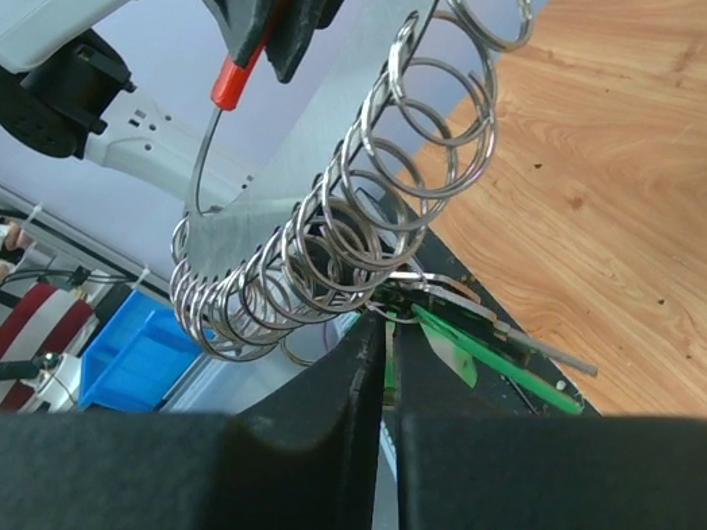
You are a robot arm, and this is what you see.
Between pixel (649, 33) and pixel (679, 325), the one closer to the camera is pixel (679, 325).
Between pixel (706, 310) and pixel (610, 72), the one closer to the camera is pixel (706, 310).
Seen from the camera, pixel (648, 316) lies at a depth of 391mm.
The distance from the camera to pixel (649, 65) is 531mm.
